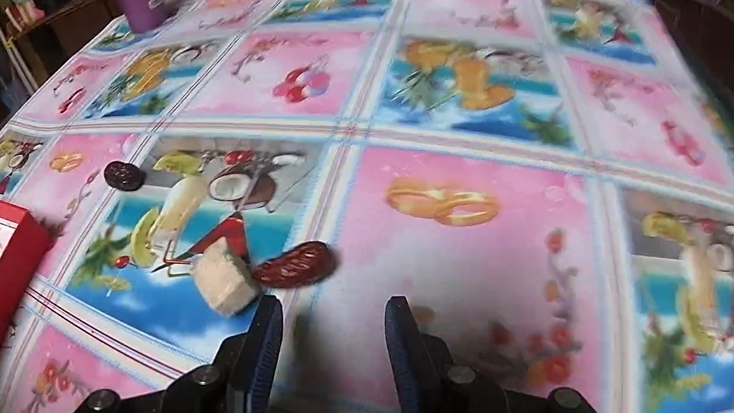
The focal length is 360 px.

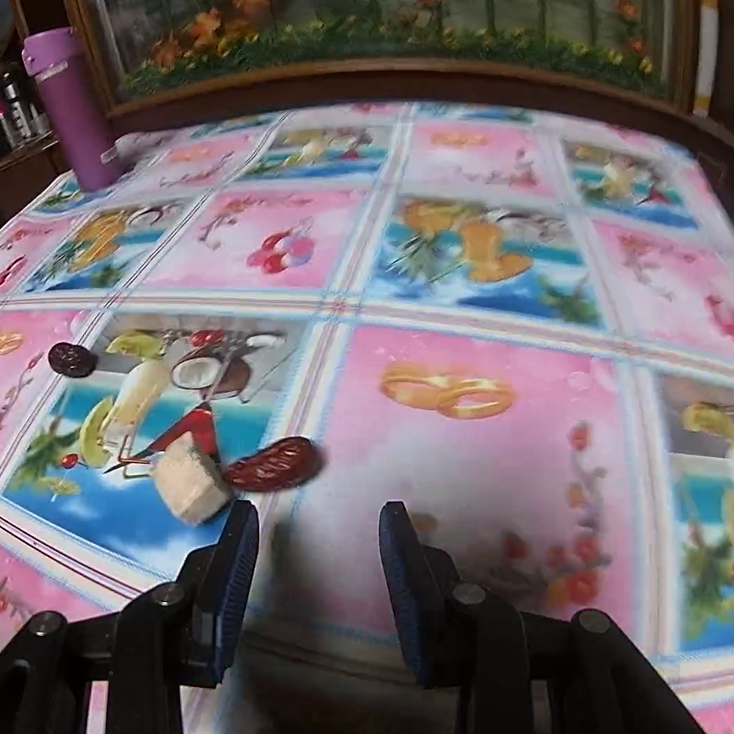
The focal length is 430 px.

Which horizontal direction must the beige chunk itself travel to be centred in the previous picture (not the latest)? right
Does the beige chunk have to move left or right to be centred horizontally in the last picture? right
